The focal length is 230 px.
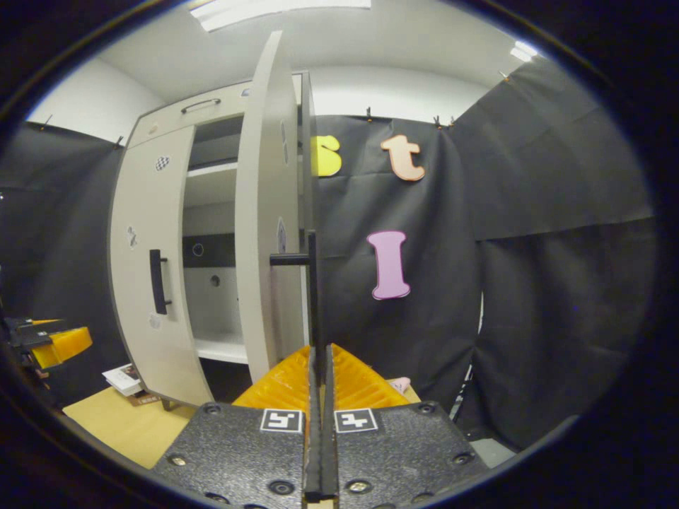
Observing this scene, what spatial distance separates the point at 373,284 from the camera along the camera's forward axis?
944 mm

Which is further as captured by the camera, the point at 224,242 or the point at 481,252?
the point at 481,252

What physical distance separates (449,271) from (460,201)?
0.384 meters

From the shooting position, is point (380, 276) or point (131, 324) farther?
point (380, 276)

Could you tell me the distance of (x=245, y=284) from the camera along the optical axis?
130 mm

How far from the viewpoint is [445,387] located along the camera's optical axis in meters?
0.977

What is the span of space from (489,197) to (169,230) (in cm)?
112.7

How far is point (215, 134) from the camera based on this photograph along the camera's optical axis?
44.4 centimetres

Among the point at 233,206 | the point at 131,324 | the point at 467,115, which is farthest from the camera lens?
the point at 467,115

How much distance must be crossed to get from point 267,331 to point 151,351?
0.525 metres

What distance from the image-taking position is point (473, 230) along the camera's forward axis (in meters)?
0.943

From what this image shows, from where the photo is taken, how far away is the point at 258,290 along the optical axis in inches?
5.13

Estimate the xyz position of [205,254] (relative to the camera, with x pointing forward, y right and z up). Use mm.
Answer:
(683, -457, 4)

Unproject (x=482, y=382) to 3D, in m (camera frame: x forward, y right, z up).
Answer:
(0.804, 0.752, -0.715)

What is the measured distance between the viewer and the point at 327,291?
37.04 inches

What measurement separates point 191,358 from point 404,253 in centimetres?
86.7

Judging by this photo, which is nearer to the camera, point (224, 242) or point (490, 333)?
point (224, 242)

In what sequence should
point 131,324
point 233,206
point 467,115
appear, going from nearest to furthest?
point 131,324
point 233,206
point 467,115

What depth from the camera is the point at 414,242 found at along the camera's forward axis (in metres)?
0.939

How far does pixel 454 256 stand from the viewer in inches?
37.47

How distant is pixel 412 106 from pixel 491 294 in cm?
119.3

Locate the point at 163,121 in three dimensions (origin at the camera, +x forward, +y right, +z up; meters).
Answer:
(0.369, -0.461, 0.424)

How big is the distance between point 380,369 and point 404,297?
418 millimetres
